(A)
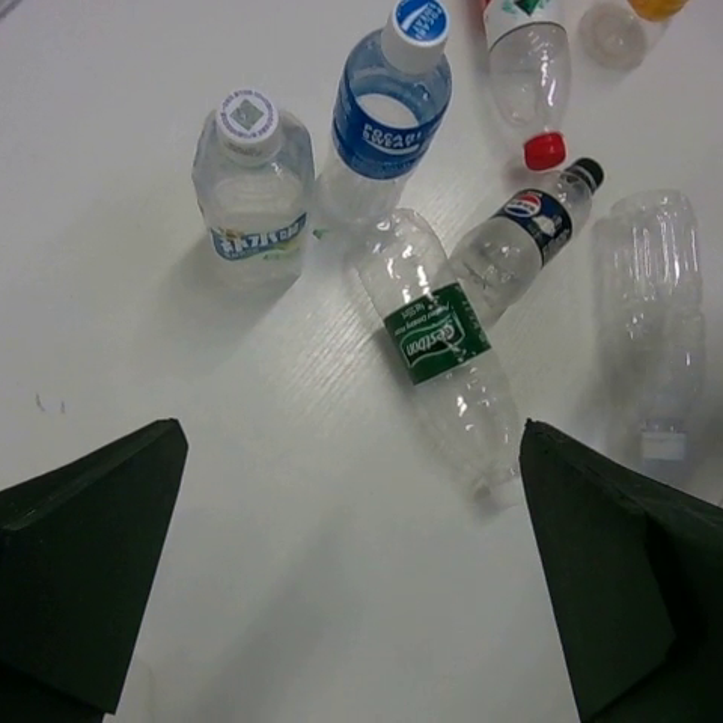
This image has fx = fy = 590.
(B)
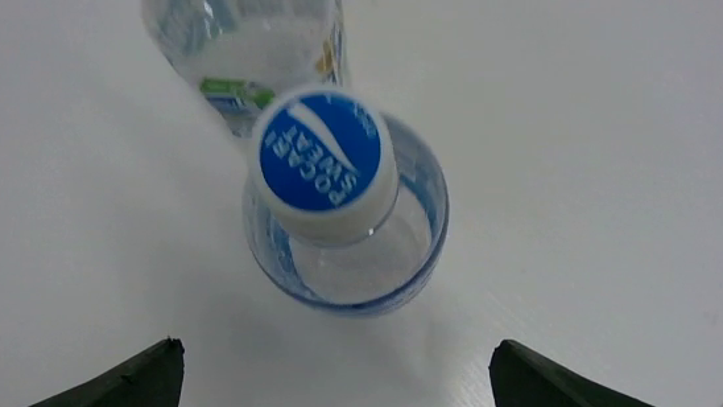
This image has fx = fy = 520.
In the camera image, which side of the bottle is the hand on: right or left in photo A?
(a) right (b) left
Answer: (b) left
